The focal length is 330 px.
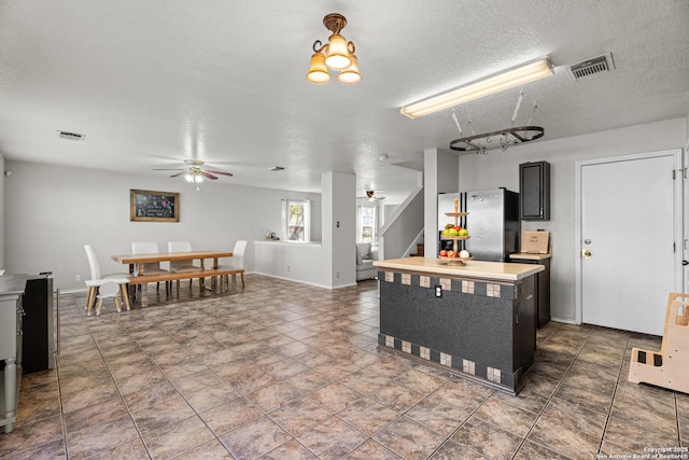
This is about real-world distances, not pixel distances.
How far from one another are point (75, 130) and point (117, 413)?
11.4 ft

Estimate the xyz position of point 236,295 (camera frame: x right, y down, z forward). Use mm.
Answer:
(-1985, 1205, 5980)

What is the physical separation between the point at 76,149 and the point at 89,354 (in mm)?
3305

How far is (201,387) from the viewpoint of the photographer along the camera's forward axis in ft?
8.24

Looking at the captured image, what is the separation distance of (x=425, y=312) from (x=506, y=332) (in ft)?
2.21

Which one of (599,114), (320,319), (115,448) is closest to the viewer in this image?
(115,448)

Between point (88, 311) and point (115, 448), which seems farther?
point (88, 311)

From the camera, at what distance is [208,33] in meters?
2.01

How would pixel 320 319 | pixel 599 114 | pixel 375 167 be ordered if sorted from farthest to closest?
pixel 375 167 > pixel 320 319 > pixel 599 114

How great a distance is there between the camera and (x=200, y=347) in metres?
3.36

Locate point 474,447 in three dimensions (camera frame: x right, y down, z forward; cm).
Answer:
(71, 120, 179)

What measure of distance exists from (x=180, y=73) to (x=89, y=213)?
18.3 ft

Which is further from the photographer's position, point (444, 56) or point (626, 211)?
point (626, 211)

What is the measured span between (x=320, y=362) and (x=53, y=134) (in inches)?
170

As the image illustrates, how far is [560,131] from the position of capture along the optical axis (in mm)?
3965

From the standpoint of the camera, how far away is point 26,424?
6.64 ft

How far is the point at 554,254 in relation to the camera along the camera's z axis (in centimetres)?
433

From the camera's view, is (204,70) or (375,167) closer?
(204,70)

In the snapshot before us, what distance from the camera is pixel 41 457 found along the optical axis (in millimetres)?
1732

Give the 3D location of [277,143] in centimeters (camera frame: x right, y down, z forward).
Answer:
(-94, -120, 456)

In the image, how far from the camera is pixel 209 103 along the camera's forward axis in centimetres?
312

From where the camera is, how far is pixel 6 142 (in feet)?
14.6

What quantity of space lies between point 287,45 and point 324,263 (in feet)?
16.4
